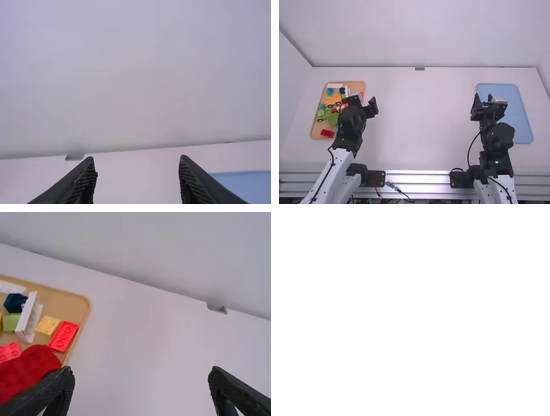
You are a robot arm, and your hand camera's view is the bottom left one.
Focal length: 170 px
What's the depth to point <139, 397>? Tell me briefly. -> 0.288 m.
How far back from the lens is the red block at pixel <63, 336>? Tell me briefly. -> 0.316 m or so.
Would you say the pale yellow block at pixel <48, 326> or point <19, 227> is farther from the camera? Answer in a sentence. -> It's point <19, 227>.
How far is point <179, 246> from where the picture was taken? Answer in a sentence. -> It's roughly 0.429 m from the lens.
